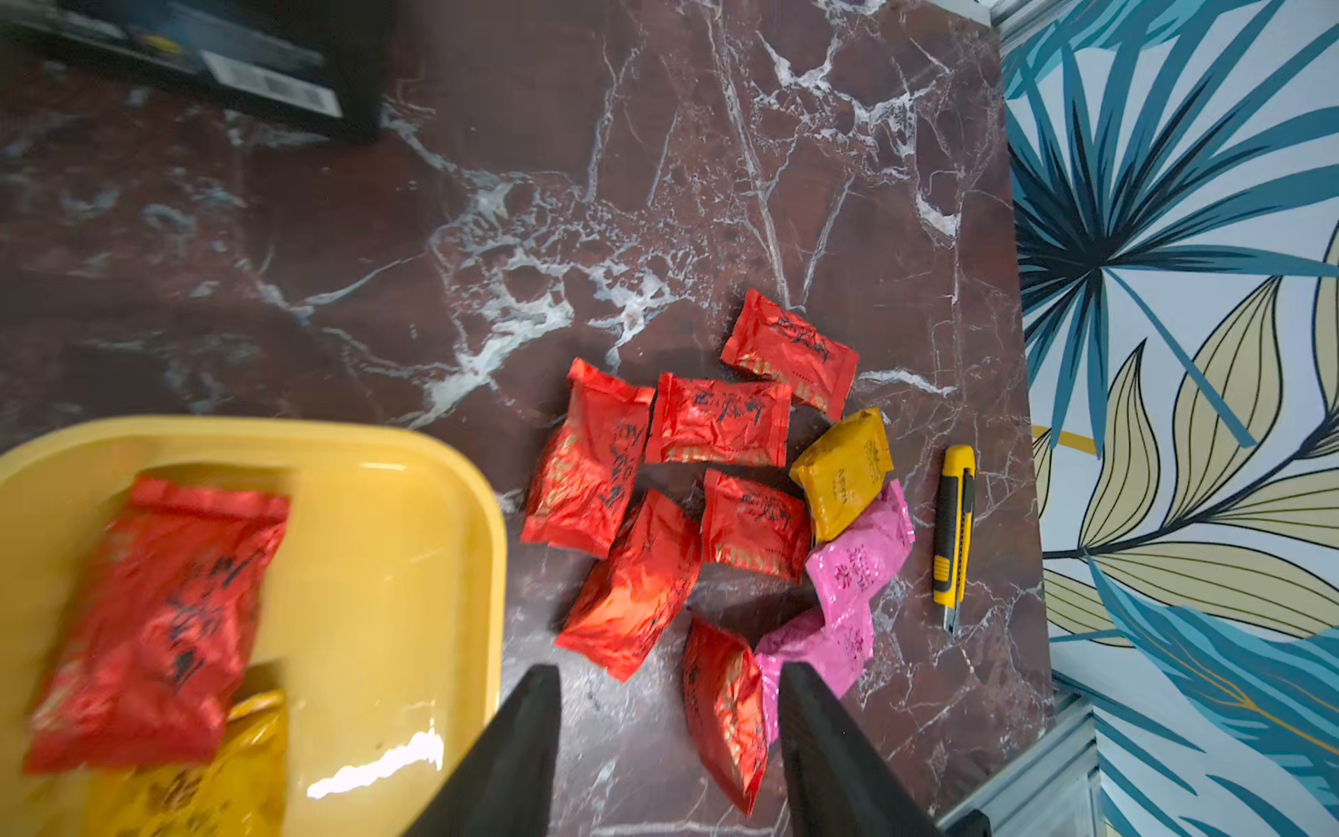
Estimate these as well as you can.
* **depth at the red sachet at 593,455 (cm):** 26
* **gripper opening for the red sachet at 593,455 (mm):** 54
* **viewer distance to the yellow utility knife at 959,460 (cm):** 43
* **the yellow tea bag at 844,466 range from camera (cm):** 33
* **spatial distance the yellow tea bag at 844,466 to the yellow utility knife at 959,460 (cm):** 17
